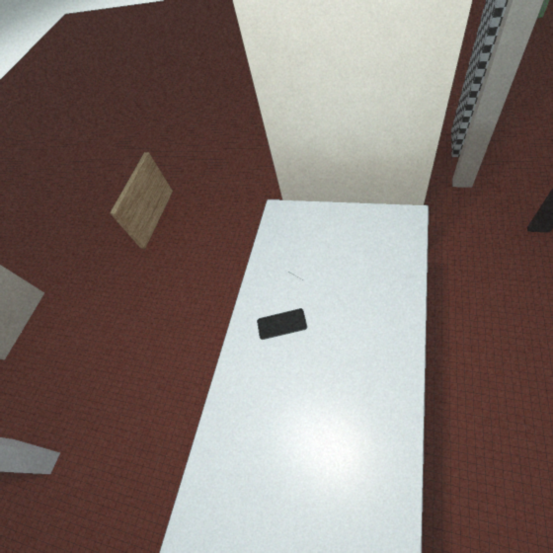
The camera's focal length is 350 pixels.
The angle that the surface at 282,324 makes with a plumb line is 90°.
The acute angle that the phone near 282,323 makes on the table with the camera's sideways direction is 10°.
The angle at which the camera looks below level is 57°.
